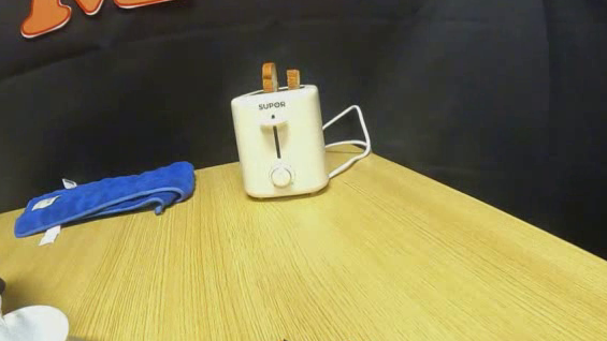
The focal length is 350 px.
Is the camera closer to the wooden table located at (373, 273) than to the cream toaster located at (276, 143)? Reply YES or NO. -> YES
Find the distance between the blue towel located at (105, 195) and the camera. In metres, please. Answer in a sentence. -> From where the picture was taken, the blue towel located at (105, 195) is about 0.607 m away.
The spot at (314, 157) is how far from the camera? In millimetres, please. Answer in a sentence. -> The estimated depth of the spot at (314, 157) from the camera is 568 mm.
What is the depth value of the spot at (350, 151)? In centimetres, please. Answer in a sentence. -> The spot at (350, 151) appears at a camera distance of 86.3 cm.
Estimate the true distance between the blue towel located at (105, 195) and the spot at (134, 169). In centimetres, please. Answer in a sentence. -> The Euclidean distance from the blue towel located at (105, 195) to the spot at (134, 169) measures 19.2 cm.
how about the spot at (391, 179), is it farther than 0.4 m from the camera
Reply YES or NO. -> YES
